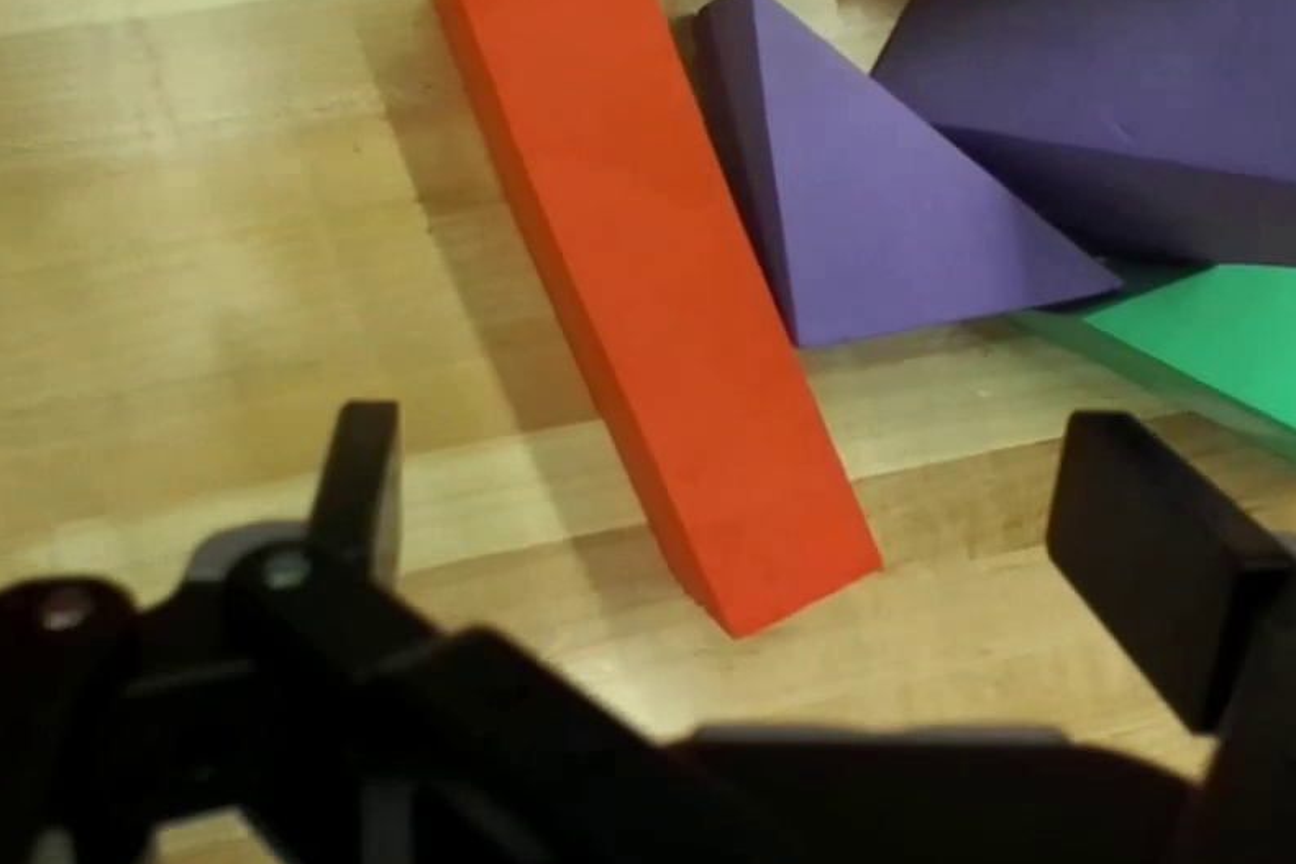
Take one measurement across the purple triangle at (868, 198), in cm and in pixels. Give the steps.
Real size ~ 4.9 cm
Edge pixels: (779, 308), (929, 124)
Size in pixels = sqrt((929 - 779)**2 + (308 - 124)**2) = 237 px
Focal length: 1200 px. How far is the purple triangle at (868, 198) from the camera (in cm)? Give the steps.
Depth = focal length * real size / size in pixels = 1200 * 4.9 / 237 = 24.8 cm
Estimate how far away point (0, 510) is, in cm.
25.9
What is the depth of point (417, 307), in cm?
27.0
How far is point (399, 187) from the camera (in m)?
0.27
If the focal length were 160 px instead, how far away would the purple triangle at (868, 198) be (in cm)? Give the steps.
Depth = focal length * real size / size in pixels = 160 * 4.9 / 237 = 3.3 cm
